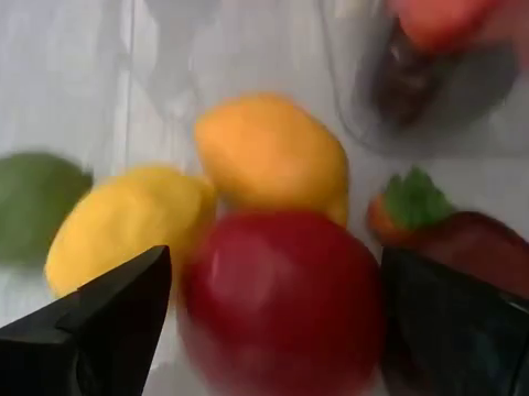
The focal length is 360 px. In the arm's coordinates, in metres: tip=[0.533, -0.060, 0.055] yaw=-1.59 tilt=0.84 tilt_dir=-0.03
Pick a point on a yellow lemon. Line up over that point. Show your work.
Yellow lemon: at (150, 209)
Going straight down, the gripper lands at: (276, 263)
Offset right in the picture ≈ -0.041 m
Offset up in the picture ≈ 0.019 m
Picture right, in the arm's axes = (cos(yaw), sin(yaw)) = (cos(-1.59), sin(-1.59)) = (-0.019, -1.000)
Picture up, in the arm's axes = (-sin(yaw), cos(yaw)) = (1.000, -0.019)
Move = offset right × picture right + offset up × picture up = -0.041 × (-0.019, -1.000) + 0.019 × (1.000, -0.019) = (0.020, 0.041) m
Target = tip + move = (0.533, -0.060) + (0.020, 0.041) = (0.553, -0.019) m
Distance to move = √(0.020² + 0.041²) = 0.046 m
Lined up to begin with (within 0.02 m)? 0.046 ≥ 0.02, so no
